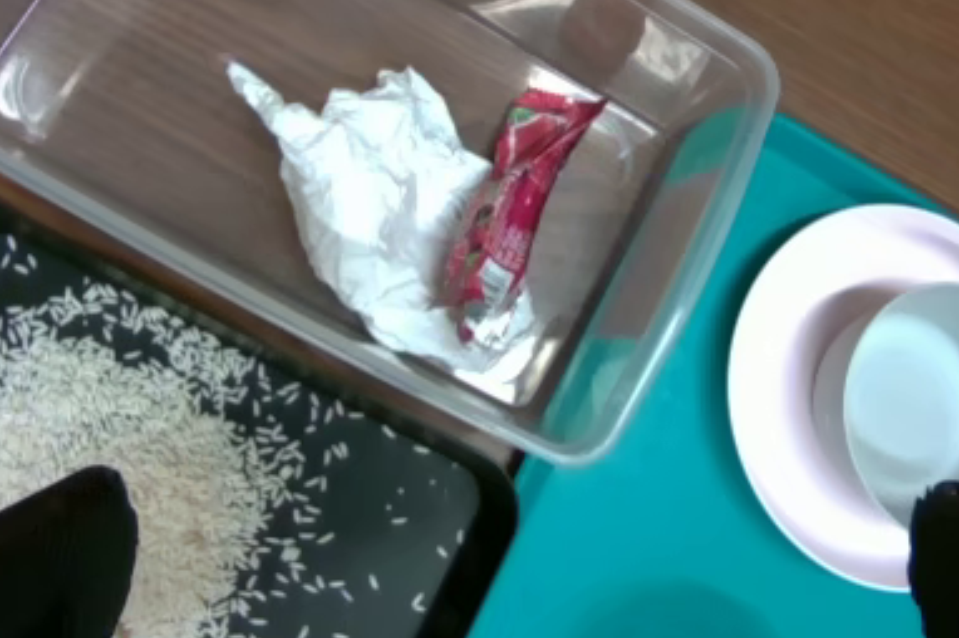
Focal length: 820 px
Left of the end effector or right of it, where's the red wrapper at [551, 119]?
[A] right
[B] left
[A] right
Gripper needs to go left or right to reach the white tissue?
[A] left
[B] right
[A] left
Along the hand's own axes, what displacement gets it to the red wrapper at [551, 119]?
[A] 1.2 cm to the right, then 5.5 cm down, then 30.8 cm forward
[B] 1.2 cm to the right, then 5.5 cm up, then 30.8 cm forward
[A] 1.2 cm to the right, then 5.5 cm down, then 30.8 cm forward
